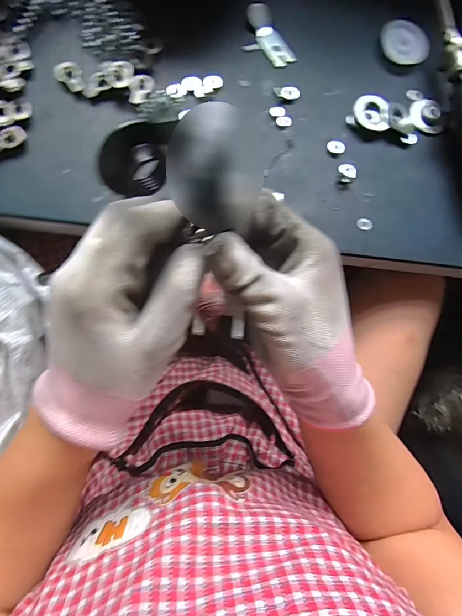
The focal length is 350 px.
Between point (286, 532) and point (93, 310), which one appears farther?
point (286, 532)

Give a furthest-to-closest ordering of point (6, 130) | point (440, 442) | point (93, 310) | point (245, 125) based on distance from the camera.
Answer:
point (440, 442) → point (245, 125) → point (6, 130) → point (93, 310)

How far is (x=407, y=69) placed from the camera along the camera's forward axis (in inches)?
15.50

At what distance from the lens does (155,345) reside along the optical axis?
0.578 feet

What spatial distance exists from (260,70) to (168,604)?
1.453 feet

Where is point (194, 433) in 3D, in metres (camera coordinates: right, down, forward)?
(-0.038, 0.129, 0.351)

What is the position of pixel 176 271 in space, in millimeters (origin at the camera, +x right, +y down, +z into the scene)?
(-27, -18, 174)

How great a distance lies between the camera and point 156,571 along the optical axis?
18.1 centimetres

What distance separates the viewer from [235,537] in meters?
0.208

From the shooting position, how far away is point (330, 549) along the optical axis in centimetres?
20.5

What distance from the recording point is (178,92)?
0.339 metres

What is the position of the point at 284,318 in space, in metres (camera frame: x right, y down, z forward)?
(0.027, 0.005, 0.176)

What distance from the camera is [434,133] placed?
0.383 m

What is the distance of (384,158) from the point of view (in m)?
0.373

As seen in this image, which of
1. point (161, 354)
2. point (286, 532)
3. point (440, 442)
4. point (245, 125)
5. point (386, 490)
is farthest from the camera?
point (440, 442)

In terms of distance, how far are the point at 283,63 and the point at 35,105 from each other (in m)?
0.246

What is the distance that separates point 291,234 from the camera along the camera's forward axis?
0.625 feet

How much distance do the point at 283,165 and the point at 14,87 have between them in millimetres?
249

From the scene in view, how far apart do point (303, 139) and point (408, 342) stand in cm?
25.9

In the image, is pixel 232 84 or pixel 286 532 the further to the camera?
pixel 232 84

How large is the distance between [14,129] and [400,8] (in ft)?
1.360

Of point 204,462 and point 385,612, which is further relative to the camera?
point 204,462

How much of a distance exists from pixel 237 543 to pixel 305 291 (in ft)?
0.516
